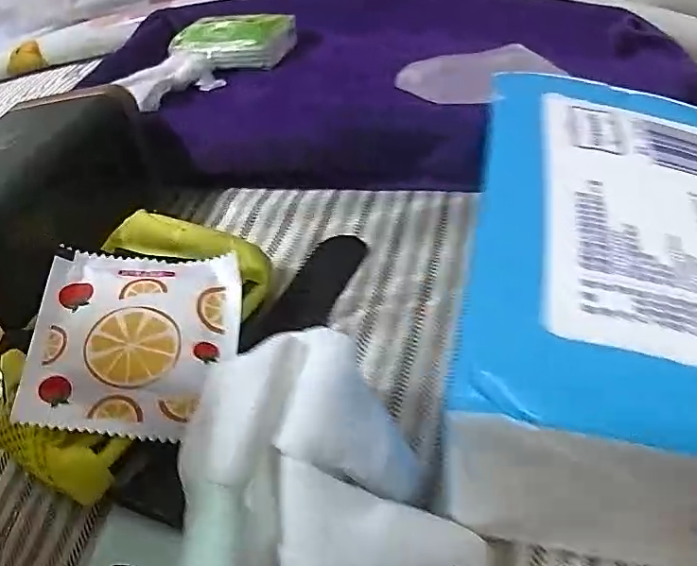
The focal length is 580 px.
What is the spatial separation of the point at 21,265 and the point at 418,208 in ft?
0.51

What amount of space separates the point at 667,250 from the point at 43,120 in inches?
9.27

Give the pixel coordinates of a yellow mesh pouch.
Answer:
[187,241]

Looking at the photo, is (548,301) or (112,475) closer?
(548,301)

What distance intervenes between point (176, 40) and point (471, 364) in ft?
1.15

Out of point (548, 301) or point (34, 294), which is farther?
point (34, 294)

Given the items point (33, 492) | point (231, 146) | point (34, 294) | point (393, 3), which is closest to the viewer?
point (33, 492)

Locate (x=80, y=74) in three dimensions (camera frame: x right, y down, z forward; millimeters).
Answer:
(-224, -197, 454)

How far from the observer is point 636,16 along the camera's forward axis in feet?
1.09

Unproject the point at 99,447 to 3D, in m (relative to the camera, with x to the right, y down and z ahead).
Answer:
(-0.070, 0.044, 0.148)

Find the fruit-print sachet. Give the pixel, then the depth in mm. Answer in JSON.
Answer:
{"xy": [130, 345], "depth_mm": 162}

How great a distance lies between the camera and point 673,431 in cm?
9.3

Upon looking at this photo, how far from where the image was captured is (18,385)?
16.1 cm

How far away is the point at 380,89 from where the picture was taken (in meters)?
0.32

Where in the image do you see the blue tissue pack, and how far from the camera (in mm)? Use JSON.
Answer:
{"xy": [641, 317], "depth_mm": 111}

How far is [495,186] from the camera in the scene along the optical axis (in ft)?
0.49

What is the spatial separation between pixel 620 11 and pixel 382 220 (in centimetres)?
25.8

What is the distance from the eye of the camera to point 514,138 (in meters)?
0.17

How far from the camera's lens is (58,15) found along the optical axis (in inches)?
17.82

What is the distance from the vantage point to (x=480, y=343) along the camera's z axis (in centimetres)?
11.2
